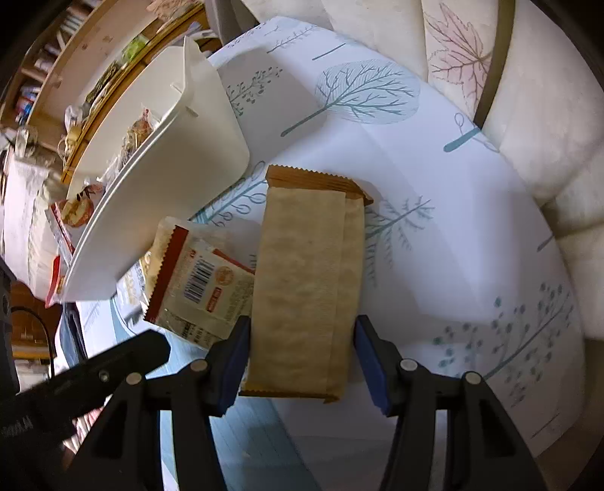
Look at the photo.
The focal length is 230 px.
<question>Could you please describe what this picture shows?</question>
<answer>A black two-fingered gripper is positioned around a tan packet on a table with a leaf-and-branch patterned covering, beside another packet with a barcode and a white container.</answer>
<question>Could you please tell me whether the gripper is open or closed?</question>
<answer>Partly open</answer>
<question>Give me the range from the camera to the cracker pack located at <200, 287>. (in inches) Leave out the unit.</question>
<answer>4.9</answer>
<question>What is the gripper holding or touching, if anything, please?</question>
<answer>It appears to be touching a tan packet</answer>
